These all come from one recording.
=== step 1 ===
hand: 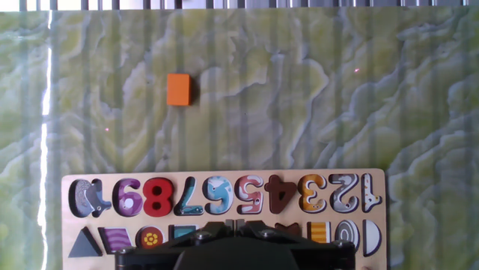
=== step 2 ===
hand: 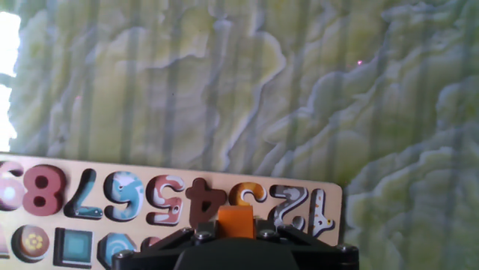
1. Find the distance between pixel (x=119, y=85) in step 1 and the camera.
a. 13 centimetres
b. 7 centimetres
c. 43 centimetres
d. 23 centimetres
c
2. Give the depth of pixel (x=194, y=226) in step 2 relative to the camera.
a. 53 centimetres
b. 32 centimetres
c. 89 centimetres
b
